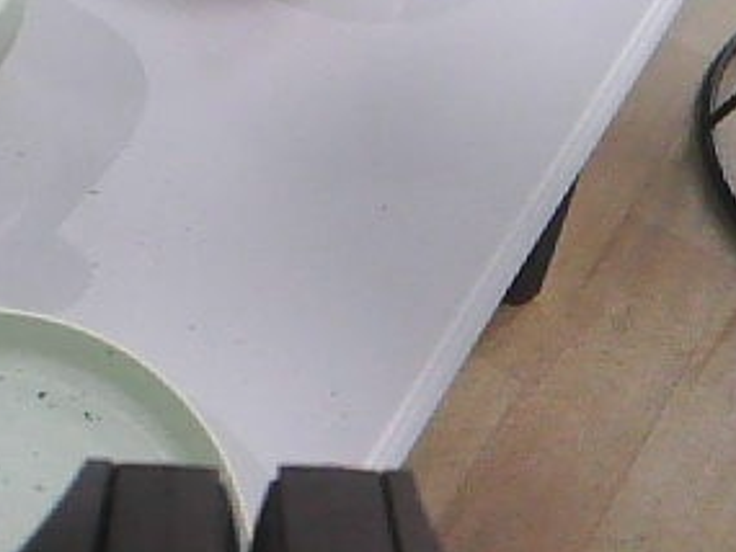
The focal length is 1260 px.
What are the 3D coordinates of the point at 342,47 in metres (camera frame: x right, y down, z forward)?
(-0.010, -0.091, 0.503)

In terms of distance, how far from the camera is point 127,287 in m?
0.440

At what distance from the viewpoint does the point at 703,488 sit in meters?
1.292

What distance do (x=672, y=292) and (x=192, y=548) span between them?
52.82 inches

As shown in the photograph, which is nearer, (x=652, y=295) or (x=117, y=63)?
(x=117, y=63)

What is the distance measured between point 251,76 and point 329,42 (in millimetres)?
35

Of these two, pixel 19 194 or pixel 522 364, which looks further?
pixel 522 364

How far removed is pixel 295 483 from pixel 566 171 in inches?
15.34

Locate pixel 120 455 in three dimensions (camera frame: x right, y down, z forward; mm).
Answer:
(-80, 58, 403)

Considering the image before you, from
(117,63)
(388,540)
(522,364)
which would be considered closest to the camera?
(388,540)

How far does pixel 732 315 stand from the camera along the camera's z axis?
4.561ft

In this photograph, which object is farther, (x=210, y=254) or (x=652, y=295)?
(x=652, y=295)

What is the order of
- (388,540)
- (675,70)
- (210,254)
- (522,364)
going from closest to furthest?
(388,540) < (210,254) < (522,364) < (675,70)

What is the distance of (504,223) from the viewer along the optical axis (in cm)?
46.8

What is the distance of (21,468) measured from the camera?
39.9cm

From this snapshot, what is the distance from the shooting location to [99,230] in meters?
0.450

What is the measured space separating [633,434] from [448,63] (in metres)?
0.875

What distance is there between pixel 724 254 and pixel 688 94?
21.4cm

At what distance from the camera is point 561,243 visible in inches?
55.49

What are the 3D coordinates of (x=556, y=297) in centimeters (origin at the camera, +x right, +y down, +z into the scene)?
(20.0, 2.3, 137.6)

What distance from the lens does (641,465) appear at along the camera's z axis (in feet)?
4.253

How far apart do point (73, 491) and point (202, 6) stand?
42.5cm

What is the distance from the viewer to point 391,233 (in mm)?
461
